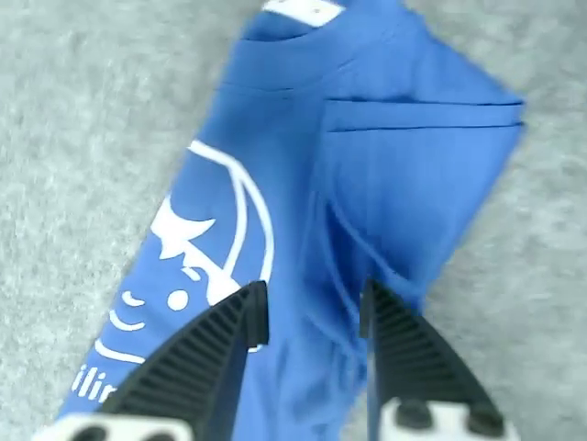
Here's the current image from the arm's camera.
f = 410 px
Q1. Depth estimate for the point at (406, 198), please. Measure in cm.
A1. 18.2 centimetres.

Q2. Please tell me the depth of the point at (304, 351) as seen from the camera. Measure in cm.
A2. 20.6 centimetres.

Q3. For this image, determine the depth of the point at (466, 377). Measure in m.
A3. 0.088 metres.

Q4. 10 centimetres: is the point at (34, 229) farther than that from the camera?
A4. Yes.

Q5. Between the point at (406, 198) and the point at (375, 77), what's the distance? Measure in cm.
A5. 5.5 centimetres.

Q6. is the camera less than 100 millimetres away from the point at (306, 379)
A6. No.

